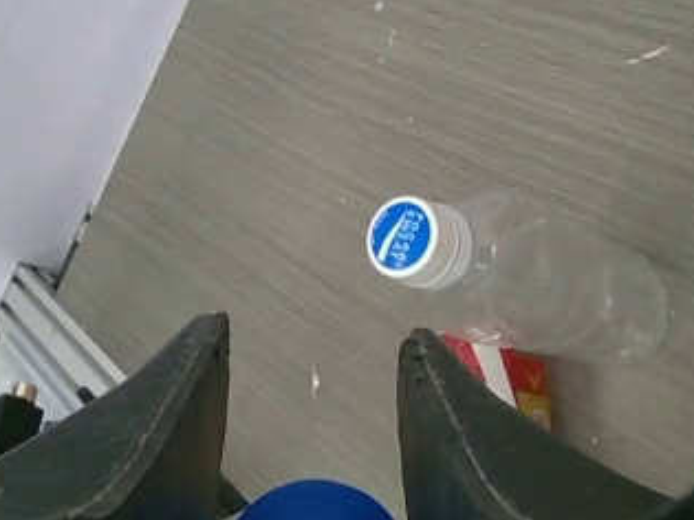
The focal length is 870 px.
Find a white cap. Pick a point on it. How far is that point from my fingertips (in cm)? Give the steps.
Where the fingertips would meet: at (308, 343), depth ≈ 14.9 cm
White cap: at (417, 239), depth ≈ 29.5 cm
Ahead = object depth − fingertip depth = 29.5 − 14.9 = 14.6 cm
Right of the fingertips ≈ 3.4 cm
Down from the fingertips ≈ -1.8 cm
Straight-line distance = √(ahead² + right² + down²) = √(14.6² + 3.4² + (-1.8)²) = 15.1 cm
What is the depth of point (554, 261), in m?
0.333
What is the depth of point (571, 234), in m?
0.351
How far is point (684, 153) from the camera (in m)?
0.455
